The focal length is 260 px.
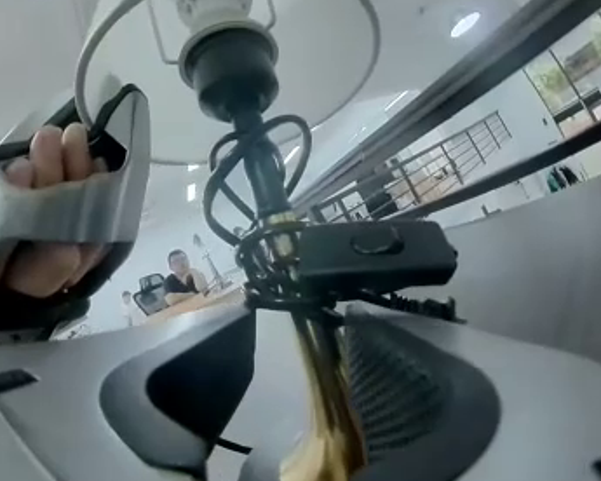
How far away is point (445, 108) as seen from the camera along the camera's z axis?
16.99 inches

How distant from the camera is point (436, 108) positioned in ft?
1.451

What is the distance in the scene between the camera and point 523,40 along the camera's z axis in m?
0.250

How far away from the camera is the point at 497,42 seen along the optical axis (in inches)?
11.15

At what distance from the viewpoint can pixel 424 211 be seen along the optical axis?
2.103ft

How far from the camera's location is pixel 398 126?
536 millimetres

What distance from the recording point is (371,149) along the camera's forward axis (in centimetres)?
63.7

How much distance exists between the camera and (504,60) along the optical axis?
0.961 ft

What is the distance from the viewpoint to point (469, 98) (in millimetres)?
387
